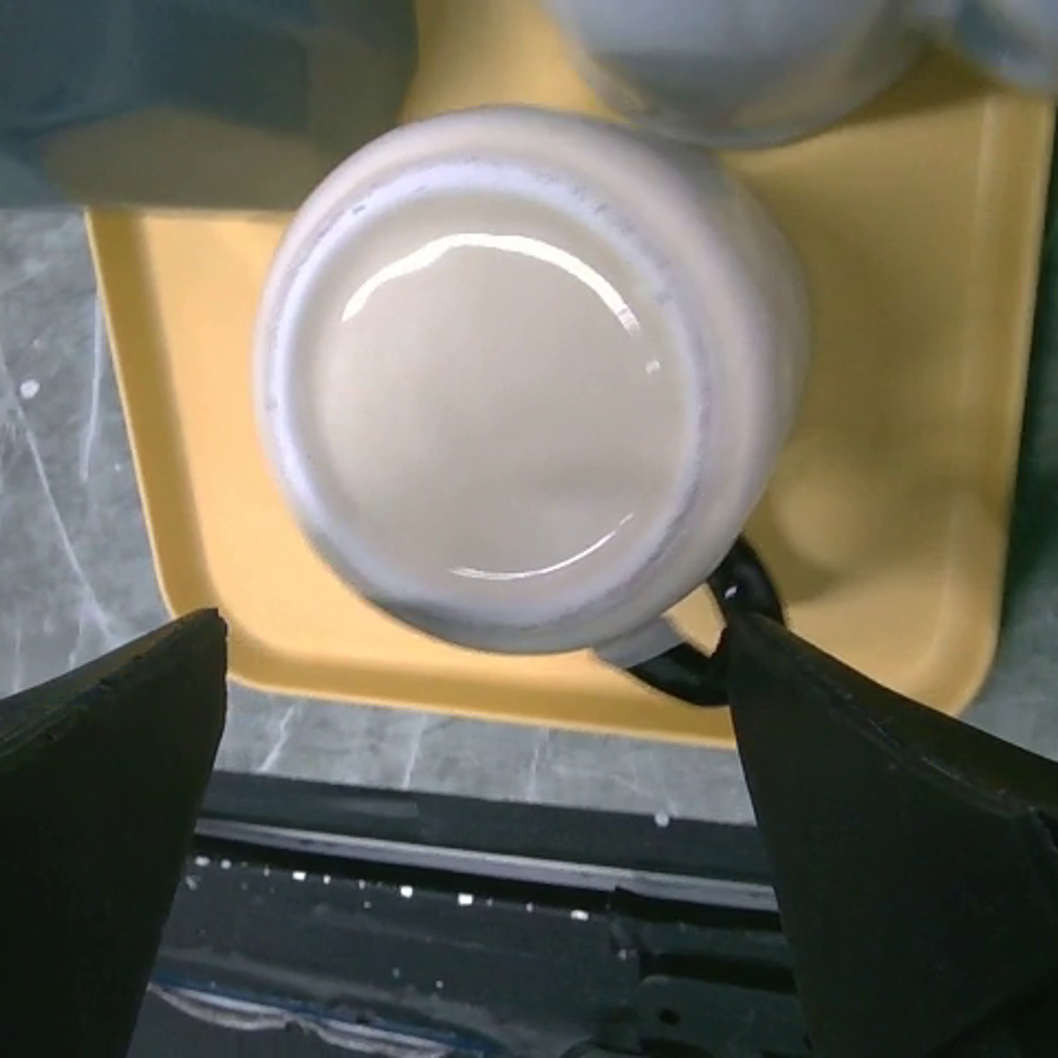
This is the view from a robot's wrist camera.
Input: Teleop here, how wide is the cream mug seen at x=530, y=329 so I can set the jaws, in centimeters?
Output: around 7.9 cm
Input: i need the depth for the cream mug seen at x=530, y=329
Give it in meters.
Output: around 0.119 m
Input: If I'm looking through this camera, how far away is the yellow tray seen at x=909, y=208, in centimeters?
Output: around 17.3 cm
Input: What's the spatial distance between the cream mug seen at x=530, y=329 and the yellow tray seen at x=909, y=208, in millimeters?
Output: around 101 mm
